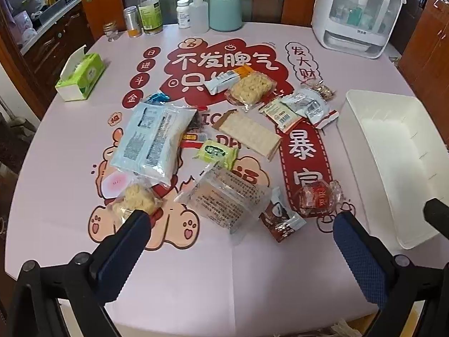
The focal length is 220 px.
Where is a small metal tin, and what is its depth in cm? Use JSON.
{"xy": [132, 21], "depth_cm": 58.5}
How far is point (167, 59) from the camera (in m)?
0.553
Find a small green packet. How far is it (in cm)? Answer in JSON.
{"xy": [215, 153], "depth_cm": 37.9}
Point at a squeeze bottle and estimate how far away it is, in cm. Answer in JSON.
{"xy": [199, 12], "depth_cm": 58.2}
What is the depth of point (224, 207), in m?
0.301
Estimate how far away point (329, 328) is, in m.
0.234
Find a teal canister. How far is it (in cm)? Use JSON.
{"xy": [225, 9], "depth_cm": 57.3}
